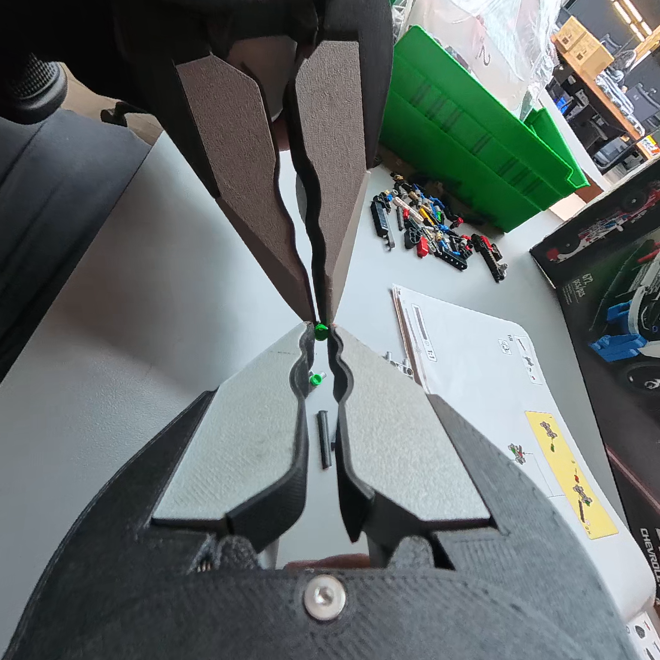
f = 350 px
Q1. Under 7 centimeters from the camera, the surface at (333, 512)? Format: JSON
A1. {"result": false}

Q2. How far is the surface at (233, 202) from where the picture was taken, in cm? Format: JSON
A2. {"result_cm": 13.1}

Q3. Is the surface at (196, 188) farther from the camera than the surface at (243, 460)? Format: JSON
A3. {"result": true}

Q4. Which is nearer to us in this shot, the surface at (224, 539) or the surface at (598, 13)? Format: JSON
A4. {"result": "surface at (224, 539)"}

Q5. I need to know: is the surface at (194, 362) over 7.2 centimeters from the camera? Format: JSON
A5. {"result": true}

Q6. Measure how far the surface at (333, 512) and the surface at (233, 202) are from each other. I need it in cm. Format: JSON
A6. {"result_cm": 15.3}

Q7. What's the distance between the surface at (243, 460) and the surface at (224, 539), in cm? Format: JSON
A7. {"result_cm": 1.7}

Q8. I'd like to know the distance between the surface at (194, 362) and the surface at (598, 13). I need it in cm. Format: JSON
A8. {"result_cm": 635.4}

